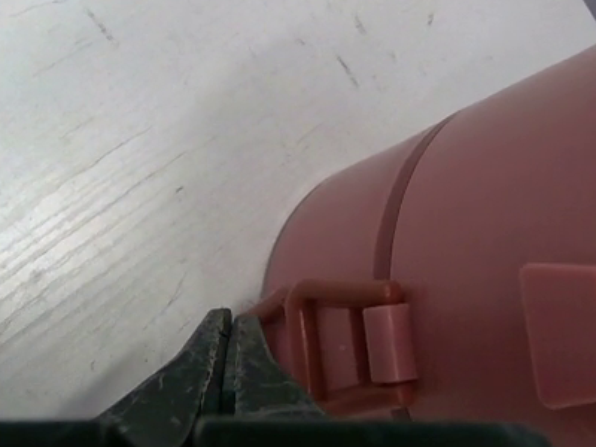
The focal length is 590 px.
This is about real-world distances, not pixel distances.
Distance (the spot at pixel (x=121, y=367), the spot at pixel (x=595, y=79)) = 14.7 centimeters
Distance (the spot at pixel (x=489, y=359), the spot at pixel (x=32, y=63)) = 16.1 centimeters
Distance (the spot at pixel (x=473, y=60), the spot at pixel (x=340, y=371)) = 20.7 centimeters
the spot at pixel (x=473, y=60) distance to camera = 29.9 centimeters
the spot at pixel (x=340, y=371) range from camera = 14.6 centimeters
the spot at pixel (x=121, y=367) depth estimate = 17.7 centimeters
